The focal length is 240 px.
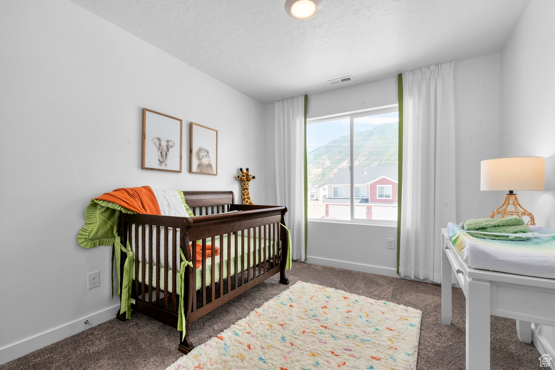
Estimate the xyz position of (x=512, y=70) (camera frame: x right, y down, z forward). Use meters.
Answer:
(1.98, -0.97, 2.01)

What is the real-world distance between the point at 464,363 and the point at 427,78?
8.29 ft

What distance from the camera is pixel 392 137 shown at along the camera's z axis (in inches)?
113

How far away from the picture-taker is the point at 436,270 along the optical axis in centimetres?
250

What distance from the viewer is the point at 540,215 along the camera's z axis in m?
1.58

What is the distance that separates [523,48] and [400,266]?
7.20 ft

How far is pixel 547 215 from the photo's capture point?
148 cm

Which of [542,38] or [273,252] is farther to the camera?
[273,252]

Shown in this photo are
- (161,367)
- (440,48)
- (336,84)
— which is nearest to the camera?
(161,367)

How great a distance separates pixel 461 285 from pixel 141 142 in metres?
2.39

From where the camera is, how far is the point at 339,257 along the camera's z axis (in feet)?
10.2

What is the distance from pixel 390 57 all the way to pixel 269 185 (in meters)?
2.20

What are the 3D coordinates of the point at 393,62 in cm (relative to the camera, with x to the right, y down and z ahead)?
(120, -127, 248)

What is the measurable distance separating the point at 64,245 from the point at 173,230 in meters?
0.81

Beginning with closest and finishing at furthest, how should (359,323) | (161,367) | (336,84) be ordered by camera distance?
(161,367)
(359,323)
(336,84)

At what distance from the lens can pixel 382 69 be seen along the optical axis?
2.62 meters

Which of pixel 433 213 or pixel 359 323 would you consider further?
pixel 433 213

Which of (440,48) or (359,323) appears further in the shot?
(440,48)

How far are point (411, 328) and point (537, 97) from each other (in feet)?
5.86

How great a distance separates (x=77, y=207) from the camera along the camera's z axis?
66.3 inches

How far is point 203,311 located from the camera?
5.17 feet

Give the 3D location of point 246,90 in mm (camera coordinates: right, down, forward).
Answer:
(-409, -1270, 3205)

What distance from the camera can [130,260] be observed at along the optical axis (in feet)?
5.71
